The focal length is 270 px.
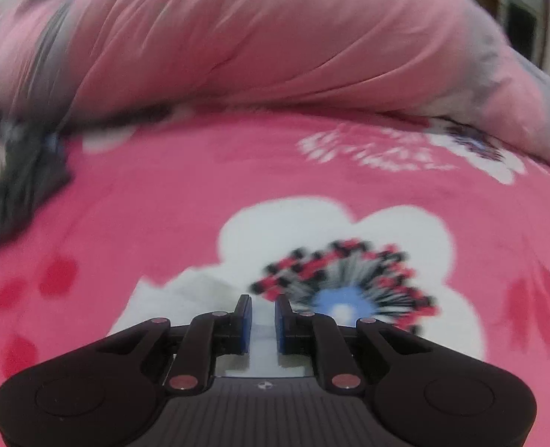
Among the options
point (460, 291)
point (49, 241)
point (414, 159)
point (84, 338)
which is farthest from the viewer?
point (414, 159)

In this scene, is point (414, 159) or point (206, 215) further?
point (414, 159)

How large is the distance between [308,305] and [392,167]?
7.63 inches

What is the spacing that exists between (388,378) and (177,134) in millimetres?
362

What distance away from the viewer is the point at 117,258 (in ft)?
0.639

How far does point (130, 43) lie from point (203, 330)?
1.064ft

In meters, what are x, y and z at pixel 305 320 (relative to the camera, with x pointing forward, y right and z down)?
(0.097, 0.011, 0.035)

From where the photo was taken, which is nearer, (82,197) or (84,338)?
(84,338)

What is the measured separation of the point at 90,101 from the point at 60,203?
15.3cm

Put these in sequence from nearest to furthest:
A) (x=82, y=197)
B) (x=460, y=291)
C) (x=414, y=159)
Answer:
(x=460, y=291) → (x=82, y=197) → (x=414, y=159)

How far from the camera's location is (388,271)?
18.9 cm

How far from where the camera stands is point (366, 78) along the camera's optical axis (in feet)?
0.963

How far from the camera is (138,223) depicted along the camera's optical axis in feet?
0.728

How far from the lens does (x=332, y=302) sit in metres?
0.170

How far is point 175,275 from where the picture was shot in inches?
7.22

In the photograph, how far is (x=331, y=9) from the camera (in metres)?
0.229

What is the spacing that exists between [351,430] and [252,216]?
194 millimetres

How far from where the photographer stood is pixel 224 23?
0.239 metres

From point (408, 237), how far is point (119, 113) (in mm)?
400

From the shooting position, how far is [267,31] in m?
0.249

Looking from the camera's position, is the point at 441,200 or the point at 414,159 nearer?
the point at 441,200

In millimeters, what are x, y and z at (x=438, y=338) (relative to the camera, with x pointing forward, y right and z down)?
(149, 108, 73)

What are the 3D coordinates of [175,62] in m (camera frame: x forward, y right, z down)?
(0.276, -0.115, -0.191)
